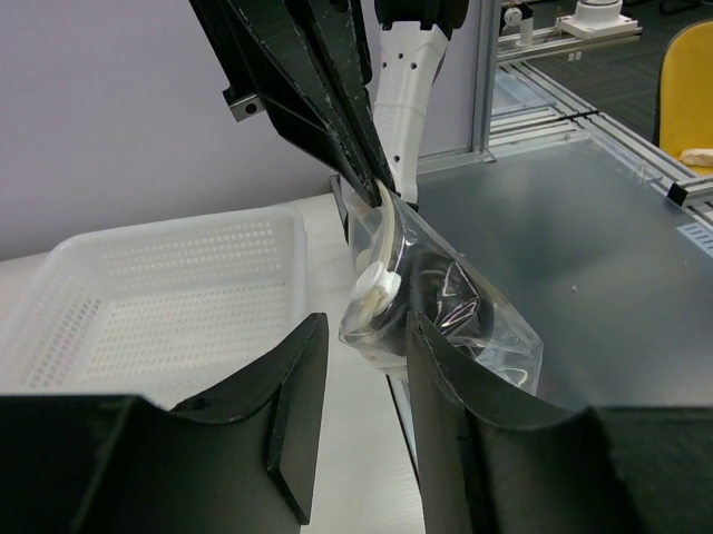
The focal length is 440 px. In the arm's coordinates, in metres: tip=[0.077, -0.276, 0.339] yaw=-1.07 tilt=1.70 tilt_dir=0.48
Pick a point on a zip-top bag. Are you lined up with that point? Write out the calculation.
Zip-top bag: at (468, 335)
Where the gripper would land, going straight down: (364, 323)
Offset right in the image ≈ 0.037 m
Offset up in the image ≈ 0.014 m (measured parallel to the ground, though from here the point appears below the landing spot)
Image right, in the arm's axes = (cos(yaw), sin(yaw)) = (cos(-1.07), sin(-1.07)) = (0.480, -0.877)
Image up, in the arm's axes = (-sin(yaw), cos(yaw)) = (0.877, 0.480)
Move = offset right × image right + offset up × image up = 0.037 × (0.480, -0.877) + 0.014 × (0.877, 0.480) = (0.030, -0.026) m
Goal = tip + move = (0.077, -0.276) + (0.030, -0.026) = (0.107, -0.302) m
Length of the move = √(0.030² + (-0.026)²) = 0.040 m
Lined up (within 0.02 m)? 0.040 ≥ 0.02, so no
